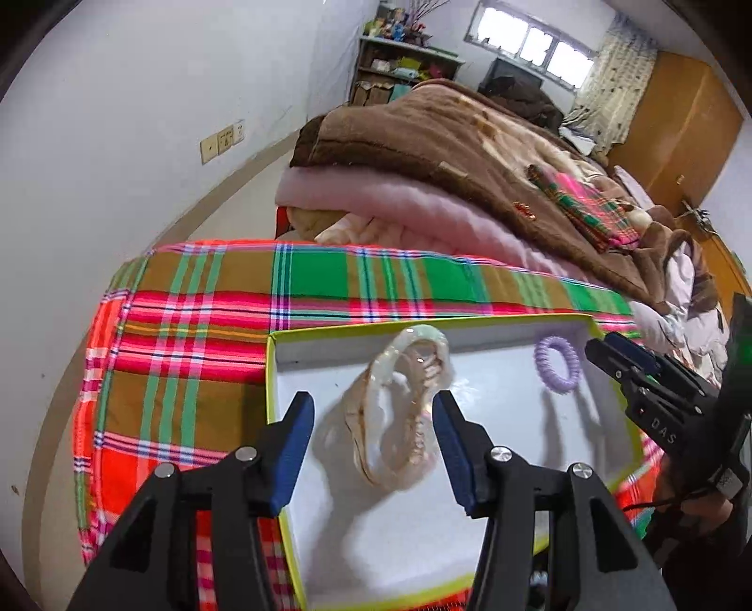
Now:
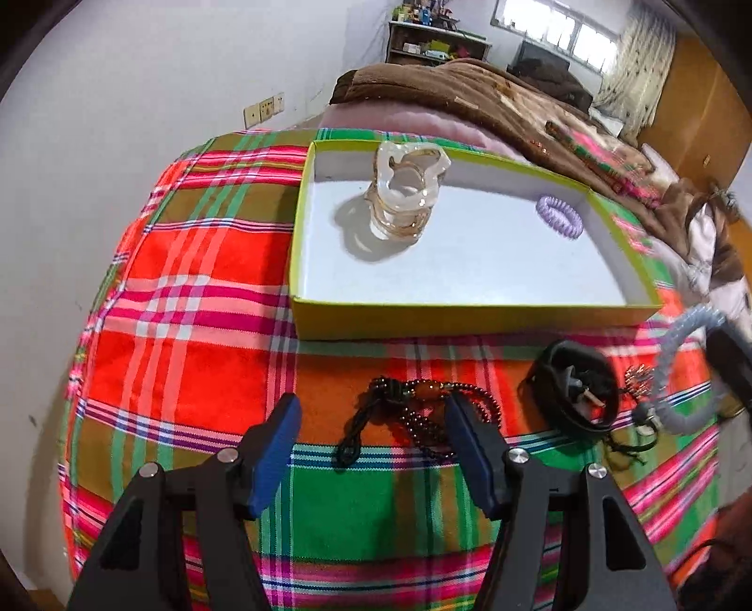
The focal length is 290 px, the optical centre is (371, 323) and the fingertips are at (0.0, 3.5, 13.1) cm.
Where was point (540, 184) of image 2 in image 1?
[540, 327]
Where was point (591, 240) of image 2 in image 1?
[588, 388]
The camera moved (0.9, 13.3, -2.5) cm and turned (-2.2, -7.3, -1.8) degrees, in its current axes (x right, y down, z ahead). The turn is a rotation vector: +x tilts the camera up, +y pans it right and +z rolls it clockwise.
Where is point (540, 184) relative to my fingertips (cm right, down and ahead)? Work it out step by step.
Match in image 1: (540, 327)
Lens distortion: too large to triangulate
Depth by eye ~ 21.9 cm
Right of the camera ~ 16.1 cm
Down from the camera ~ -13.2 cm
Offset = (right, down, depth) - fingertips = (16.1, -13.2, 21.9) - (0.0, 3.5, 13.1) = (16.1, -16.7, 8.8) cm
Between the fingers? no
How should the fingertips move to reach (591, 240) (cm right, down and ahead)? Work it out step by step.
Match in image 1: (588, 388)
Lens distortion: too large to triangulate
Depth by eye ~ 21.5 cm
Right of the camera ~ 21.6 cm
Down from the camera ~ -8.1 cm
Offset = (right, down, depth) - fingertips = (21.6, -8.1, 21.5) - (0.0, 3.5, 13.1) = (21.6, -11.6, 8.4) cm
Between the fingers? no
